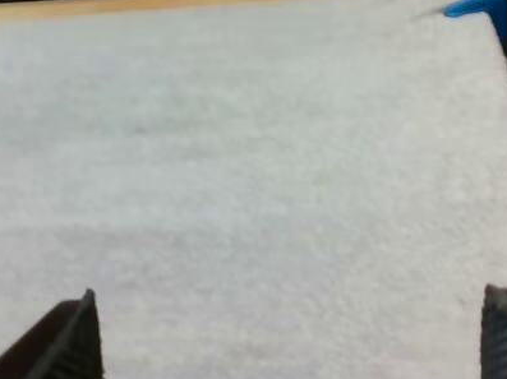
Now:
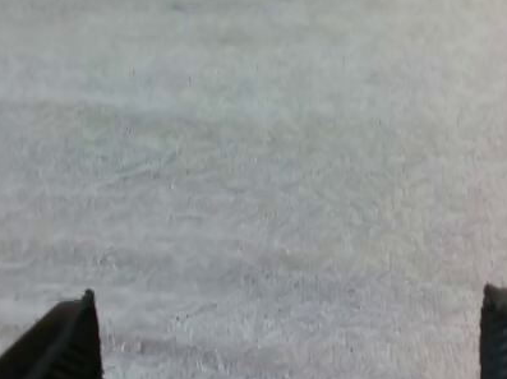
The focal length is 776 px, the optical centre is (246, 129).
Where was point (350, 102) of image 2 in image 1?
[299, 202]
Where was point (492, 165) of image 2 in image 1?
[426, 247]
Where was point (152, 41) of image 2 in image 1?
[120, 163]
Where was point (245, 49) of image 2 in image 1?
[204, 162]
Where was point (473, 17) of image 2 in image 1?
[401, 117]
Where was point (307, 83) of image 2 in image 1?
[260, 189]
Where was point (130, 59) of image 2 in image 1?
[101, 181]
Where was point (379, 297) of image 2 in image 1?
[337, 376]
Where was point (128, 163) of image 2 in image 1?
[105, 277]
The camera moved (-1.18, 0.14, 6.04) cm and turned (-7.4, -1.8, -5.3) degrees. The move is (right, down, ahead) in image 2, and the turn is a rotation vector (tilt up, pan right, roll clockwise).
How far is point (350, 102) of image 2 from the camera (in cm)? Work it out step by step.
Match in image 1: (299, 202)
Lens distortion: small
Without the rotation = (299, 202) rotated by (7.4, 1.8, 5.3) degrees = (321, 107)
Disparity in x = 321 - 350 = -29 px
Pixels from centre = 321 - 246 = 75 px
Depth = (focal length * move right - pixels from centre * move ahead) / disparity = (776 * (-1.18) - 75 * 6.04) / (-29) = (-915.68 - 453) / (-29) = -1368.68 / (-29) = 47.2 cm
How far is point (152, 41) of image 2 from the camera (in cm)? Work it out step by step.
Match in image 1: (120, 163)
Lens distortion: small
Without the rotation = (120, 163) rotated by (7.4, 1.8, 5.3) degrees = (147, 52)
Disparity in y = 52 - 41 = 11 px
Pixels from centre = 52 - 129 = -77 px
Depth = (focal length * move down - pixels from centre * move ahead) / disparity = (776 * 0.14 - (-77) * 6.04) / 11 = (108.64 - (-465.08)) / 11 = 573.72 / 11 = 52.2 cm
